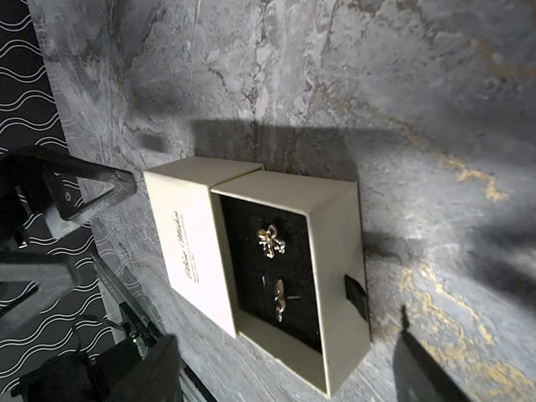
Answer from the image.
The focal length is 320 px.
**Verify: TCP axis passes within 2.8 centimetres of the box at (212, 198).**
No

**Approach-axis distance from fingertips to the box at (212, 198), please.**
About 68 millimetres along the axis.

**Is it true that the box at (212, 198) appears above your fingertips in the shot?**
Yes.

